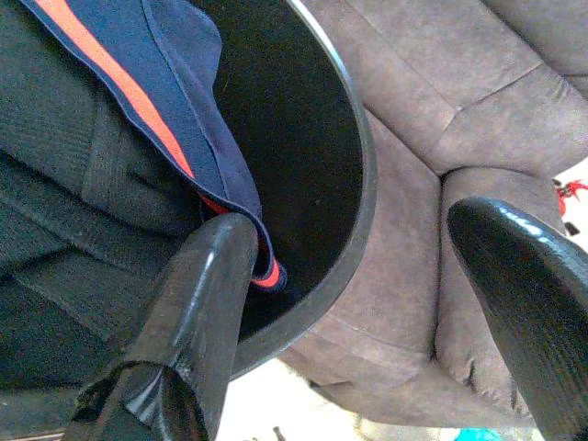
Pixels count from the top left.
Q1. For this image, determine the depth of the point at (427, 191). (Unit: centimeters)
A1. 80.6 cm.

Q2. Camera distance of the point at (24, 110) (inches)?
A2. 4.4 in.

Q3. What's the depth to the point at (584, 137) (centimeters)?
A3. 80.5 cm.

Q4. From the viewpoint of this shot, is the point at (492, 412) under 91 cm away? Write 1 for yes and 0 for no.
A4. 1

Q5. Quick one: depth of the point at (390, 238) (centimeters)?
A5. 66.1 cm.

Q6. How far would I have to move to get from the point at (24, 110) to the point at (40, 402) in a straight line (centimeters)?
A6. 8.3 cm.

